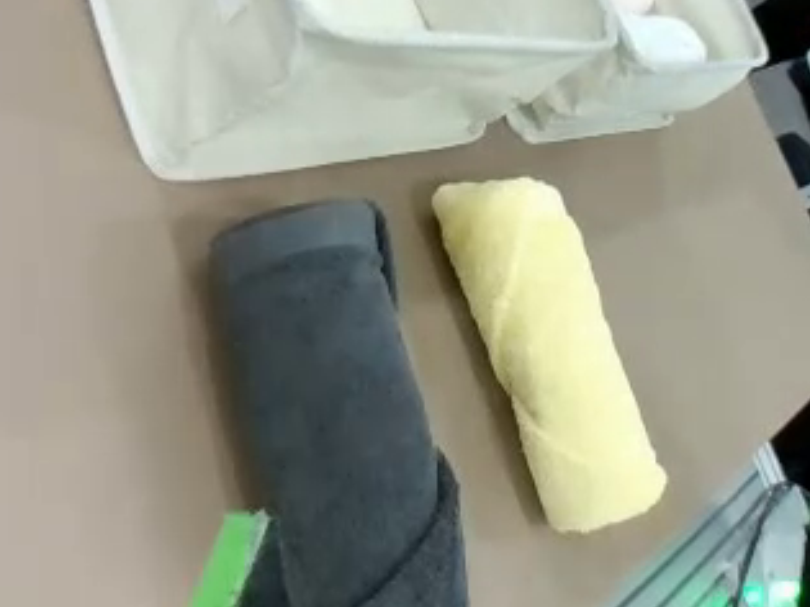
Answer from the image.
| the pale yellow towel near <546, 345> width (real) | 7.6 cm |
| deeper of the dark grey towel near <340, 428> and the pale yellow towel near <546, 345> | The pale yellow towel |
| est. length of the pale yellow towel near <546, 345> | 21.5 cm |
